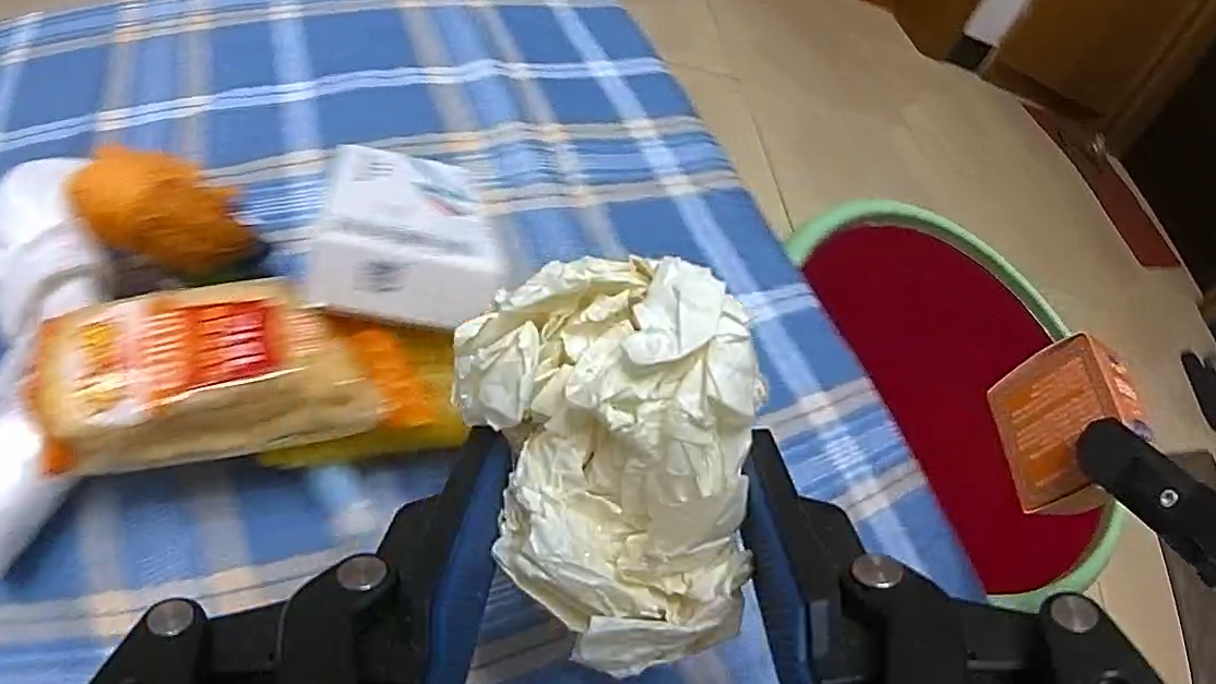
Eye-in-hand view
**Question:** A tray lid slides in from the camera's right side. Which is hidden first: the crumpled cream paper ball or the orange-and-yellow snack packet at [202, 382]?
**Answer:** the crumpled cream paper ball

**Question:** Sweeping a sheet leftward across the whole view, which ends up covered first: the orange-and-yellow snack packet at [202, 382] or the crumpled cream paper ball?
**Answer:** the crumpled cream paper ball

